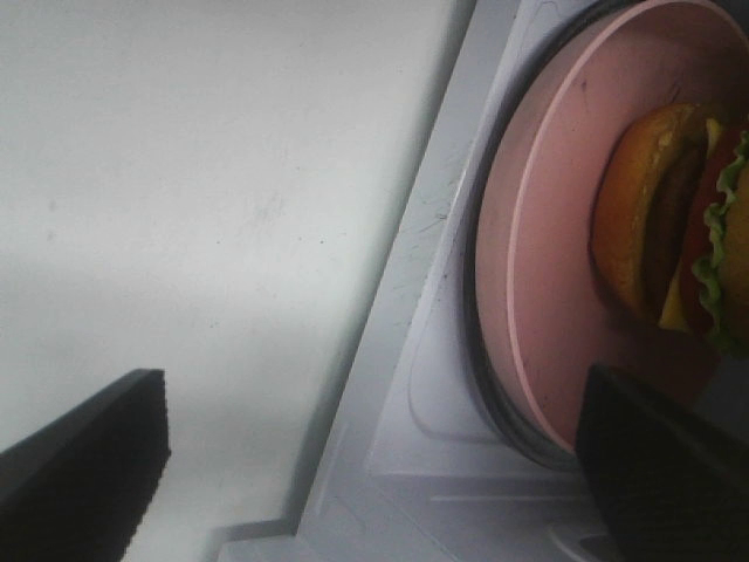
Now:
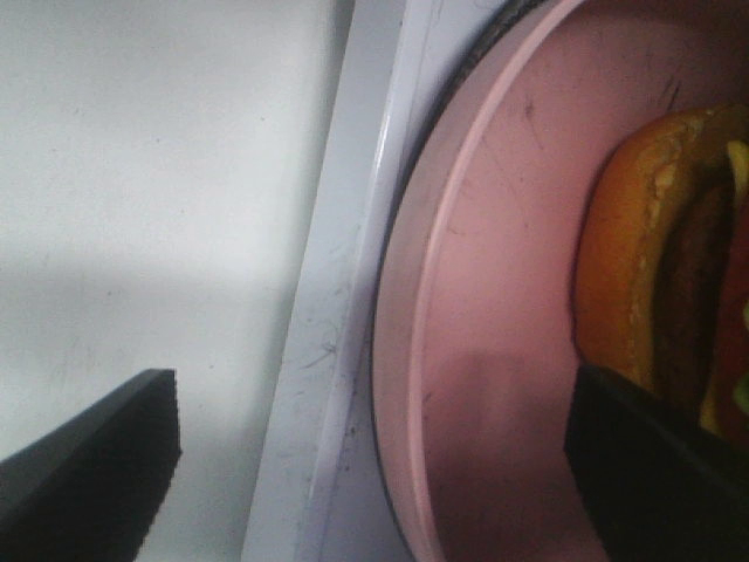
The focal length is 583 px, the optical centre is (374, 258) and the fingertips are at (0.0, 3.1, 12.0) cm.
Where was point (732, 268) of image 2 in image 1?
[700, 192]
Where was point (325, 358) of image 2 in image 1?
[438, 223]
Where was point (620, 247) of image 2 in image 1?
[632, 179]
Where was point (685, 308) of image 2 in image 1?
[667, 219]
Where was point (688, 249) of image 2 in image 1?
[674, 184]
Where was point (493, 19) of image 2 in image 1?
[570, 23]
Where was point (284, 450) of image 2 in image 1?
[398, 283]
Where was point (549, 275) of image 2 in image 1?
[579, 199]
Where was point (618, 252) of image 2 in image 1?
[630, 182]
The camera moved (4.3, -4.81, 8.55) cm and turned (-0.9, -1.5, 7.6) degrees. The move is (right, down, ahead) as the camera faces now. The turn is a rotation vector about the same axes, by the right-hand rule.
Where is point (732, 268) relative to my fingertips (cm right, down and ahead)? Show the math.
In image 1: (700, 192)
Lens distortion: small
Corrected for the turn = (700, 192) rotated by (0.9, 1.5, -7.6) degrees = (709, 137)
Parallax in y = 137 − 268 = -131 px
Pixels from centre = 137 − 258 = -121 px
Depth = (focal length × move down − pixels from centre × move ahead) / parallax = (583 × (-4.81) − (-121) × 8.55) / (-131) = (-2804.23 − (-1034.55)) / (-131) = -1769.68 / (-131) = 13.5 cm
Right of the camera = (x − centre x) × depth / focal length = (732 − 374) × 13.5 / 583 = 8.3 cm
Down from the camera = (y − centre y) × depth / focal length = (268 − 258) × 13.5 / 583 = 0.2 cm
From the fingertips = (right, down, depth) − fingertips = (8.3, 0.2, 13.5) − (0.0, 3.1, 12.0) = (8.3, -2.9, 1.5) cm
Between the fingers? no
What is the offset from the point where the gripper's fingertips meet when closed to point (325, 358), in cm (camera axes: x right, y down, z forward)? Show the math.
In image 1: (438, 223)
Lens distortion: small
Corrected for the turn = (438, 223) rotated by (0.9, 1.5, -7.6) degrees = (448, 204)
Parallax in y = 204 − 358 = -154 px
Pixels from centre = 204 − 258 = -54 px
Depth = (focal length × move down − pixels from centre × move ahead) / parallax = (583 × (-4.81) − (-54) × 8.55) / (-154) = (-2804.23 − (-461.7)) / (-154) = -2342.53 / (-154) = 15.2 cm
Right of the camera = (x − centre x) × depth / focal length = (325 − 374) × 15.2 / 583 = -1.3 cm
Down from the camera = (y − centre y) × depth / focal length = (358 − 258) × 15.2 / 583 = 2.6 cm
From the fingertips = (right, down, depth) − fingertips = (-1.3, 2.6, 15.2) − (0.0, 3.1, 12.0) = (-1.3, -0.5, 3.2) cm
Between the fingers? no
